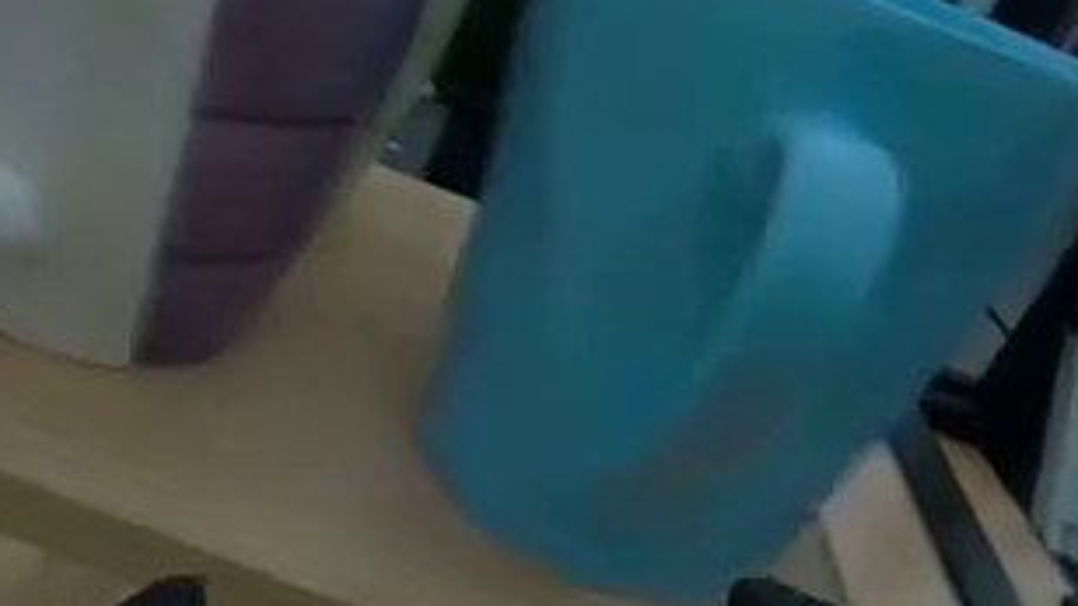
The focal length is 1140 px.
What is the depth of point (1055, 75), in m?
0.14
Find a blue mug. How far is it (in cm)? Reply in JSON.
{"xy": [761, 257], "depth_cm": 12.4}
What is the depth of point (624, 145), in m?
0.15
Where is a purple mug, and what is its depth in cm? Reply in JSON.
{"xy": [131, 43], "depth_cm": 15.8}
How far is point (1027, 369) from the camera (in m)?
0.67
